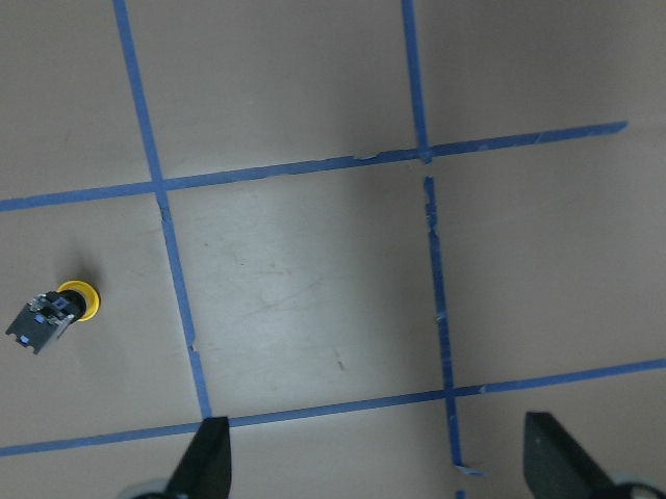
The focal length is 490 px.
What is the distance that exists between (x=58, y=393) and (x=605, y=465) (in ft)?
1.861

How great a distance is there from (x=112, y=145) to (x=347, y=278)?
0.786 ft

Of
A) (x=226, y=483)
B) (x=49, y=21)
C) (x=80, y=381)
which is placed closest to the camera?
(x=226, y=483)

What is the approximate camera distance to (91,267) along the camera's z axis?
1.480 ft

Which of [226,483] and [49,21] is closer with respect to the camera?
[226,483]

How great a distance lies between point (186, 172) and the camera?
0.433 meters

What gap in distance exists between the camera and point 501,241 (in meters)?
0.457

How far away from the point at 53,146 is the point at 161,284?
15.2 cm

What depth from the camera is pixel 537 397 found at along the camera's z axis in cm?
49.4

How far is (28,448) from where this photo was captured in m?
0.491

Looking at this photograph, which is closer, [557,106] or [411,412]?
[557,106]

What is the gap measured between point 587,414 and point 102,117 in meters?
0.547

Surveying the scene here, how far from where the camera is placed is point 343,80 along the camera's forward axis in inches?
16.49

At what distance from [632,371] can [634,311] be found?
0.065 metres

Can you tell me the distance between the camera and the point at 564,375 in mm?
489

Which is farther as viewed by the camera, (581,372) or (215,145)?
(581,372)

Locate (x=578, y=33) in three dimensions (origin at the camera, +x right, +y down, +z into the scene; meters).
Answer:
(0.203, -0.185, 0.416)

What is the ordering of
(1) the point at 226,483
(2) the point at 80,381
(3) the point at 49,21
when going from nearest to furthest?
(1) the point at 226,483, (3) the point at 49,21, (2) the point at 80,381

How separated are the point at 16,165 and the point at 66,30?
0.410 ft

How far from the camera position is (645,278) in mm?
468

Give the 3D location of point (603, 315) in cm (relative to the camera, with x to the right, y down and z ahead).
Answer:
(25.6, 6.5, 47.6)

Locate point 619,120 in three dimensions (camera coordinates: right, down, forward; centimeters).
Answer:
(24.8, -11.5, 43.4)

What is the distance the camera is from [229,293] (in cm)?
46.1
